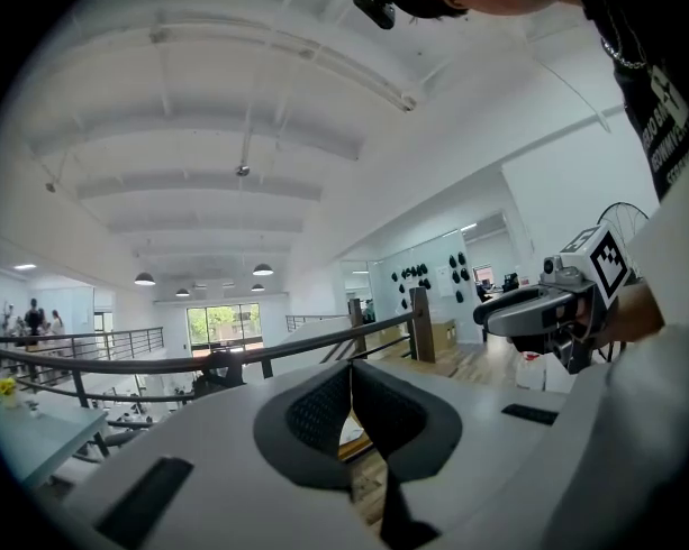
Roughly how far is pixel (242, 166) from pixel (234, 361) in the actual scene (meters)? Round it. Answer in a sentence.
The segment joining pixel (242, 166) and pixel (234, 361) has a length of 1.99 meters.
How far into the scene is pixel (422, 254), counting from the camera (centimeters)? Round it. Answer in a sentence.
Relative to the camera, pixel (422, 254) sits at a depth of 373 centimeters.
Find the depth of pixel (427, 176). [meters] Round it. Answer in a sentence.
The estimated depth of pixel (427, 176) from the camera is 1.55 meters.
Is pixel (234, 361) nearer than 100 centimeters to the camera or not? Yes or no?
Yes
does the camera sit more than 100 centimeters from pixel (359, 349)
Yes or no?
Yes
